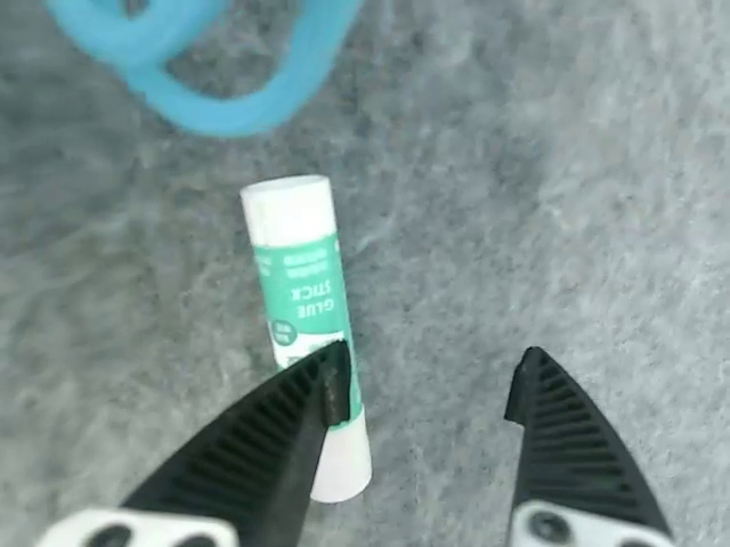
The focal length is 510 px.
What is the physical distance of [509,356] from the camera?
0.508 feet

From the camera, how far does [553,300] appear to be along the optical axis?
0.155m

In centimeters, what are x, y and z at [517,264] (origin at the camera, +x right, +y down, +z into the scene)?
(4.0, -0.3, 14.7)

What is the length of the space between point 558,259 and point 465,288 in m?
0.031

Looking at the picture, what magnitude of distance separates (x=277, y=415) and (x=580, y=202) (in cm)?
10.2

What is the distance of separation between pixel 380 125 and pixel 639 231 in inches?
3.52

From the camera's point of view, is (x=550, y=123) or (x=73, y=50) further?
(x=550, y=123)

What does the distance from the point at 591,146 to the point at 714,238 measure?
61 mm

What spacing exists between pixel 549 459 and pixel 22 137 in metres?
0.117

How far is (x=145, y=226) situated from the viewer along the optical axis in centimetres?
11.3

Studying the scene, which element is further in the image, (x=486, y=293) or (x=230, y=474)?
(x=486, y=293)

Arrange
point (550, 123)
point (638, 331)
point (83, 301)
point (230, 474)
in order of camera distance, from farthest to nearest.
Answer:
1. point (638, 331)
2. point (550, 123)
3. point (83, 301)
4. point (230, 474)

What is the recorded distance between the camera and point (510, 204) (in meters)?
0.140

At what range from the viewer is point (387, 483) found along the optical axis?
0.153 m

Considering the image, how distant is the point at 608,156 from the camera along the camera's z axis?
5.76 inches

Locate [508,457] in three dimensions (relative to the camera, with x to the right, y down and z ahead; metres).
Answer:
(0.042, 0.059, 0.165)

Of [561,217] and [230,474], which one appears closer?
[230,474]

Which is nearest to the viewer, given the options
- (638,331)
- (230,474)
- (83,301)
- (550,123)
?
(230,474)

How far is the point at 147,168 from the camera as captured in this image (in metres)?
0.110

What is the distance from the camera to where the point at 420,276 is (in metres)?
0.137

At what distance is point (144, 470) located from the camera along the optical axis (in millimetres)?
130

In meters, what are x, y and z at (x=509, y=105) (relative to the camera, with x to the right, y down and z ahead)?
(0.034, -0.043, 0.132)
